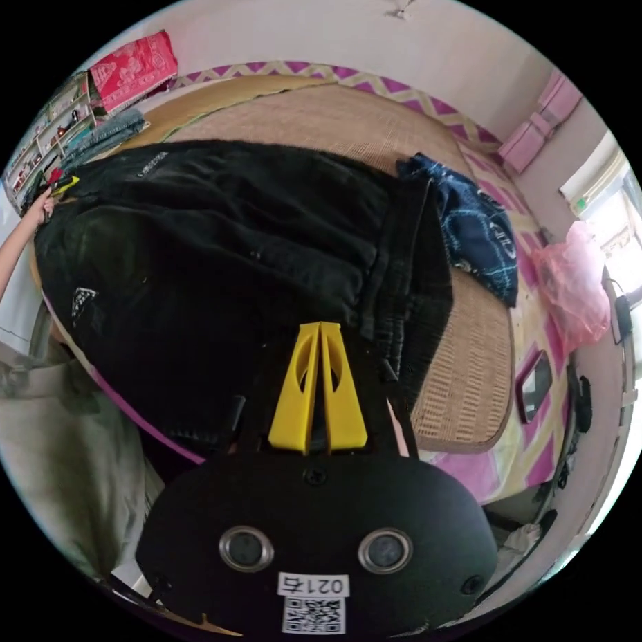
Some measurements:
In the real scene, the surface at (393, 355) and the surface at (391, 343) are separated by 20 mm, point to point.
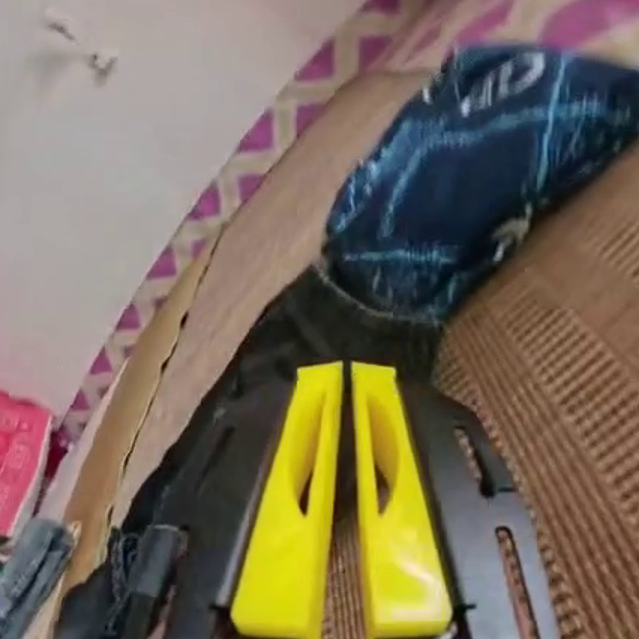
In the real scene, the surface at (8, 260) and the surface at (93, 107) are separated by 1462 mm, point to point.
